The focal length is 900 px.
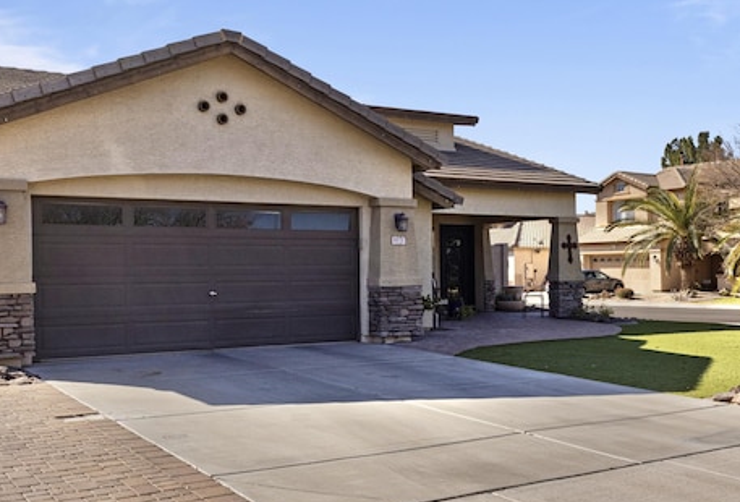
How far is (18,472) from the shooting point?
7.57 m

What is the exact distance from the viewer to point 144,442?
864cm

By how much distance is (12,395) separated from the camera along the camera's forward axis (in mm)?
11196

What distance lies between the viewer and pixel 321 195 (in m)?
16.6

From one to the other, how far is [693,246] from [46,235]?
33.9m

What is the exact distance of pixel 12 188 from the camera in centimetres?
1344

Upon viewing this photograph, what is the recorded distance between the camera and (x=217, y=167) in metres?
15.2

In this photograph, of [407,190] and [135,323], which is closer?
[135,323]

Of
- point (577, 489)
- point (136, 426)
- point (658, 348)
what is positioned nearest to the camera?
point (577, 489)

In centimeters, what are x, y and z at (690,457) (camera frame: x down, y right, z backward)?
(191, 297, -837)

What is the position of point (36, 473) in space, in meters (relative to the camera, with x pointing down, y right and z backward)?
(1.82, -2.73, -7.52)

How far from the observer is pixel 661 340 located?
18.6m

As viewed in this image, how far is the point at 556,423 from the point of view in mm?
9776

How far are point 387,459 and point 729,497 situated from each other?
9.40 ft

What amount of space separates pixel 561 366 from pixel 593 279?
111 feet

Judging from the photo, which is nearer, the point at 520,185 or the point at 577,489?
the point at 577,489

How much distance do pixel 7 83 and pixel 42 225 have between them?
700 centimetres

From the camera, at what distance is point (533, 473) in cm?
769

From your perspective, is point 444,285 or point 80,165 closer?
point 80,165

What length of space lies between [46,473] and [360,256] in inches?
398

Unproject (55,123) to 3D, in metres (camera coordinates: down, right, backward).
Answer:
(-1.96, -4.84, -13.90)

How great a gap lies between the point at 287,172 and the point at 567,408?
723 cm

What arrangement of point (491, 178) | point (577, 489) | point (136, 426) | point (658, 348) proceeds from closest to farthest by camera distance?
point (577, 489) < point (136, 426) < point (658, 348) < point (491, 178)
